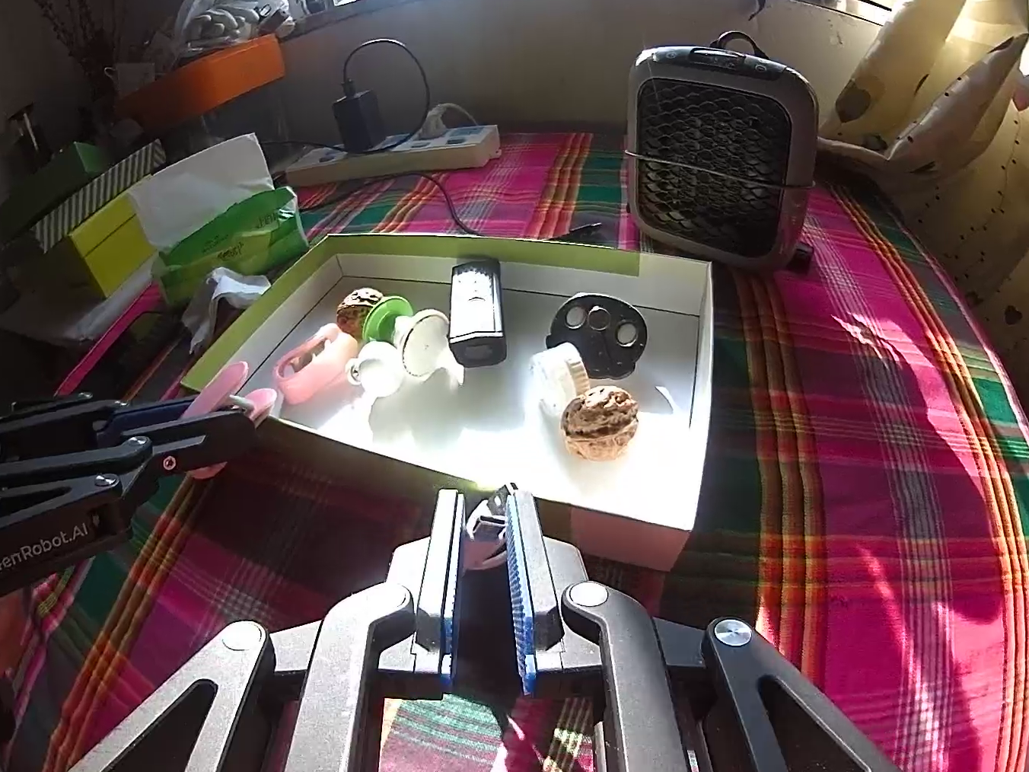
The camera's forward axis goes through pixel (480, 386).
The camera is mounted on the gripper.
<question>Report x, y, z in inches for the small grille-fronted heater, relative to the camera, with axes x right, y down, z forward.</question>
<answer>[5.2, -5.5, 8.0]</answer>
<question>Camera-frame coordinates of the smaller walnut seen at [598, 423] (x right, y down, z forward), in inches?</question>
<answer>[1.7, 0.5, 6.6]</answer>
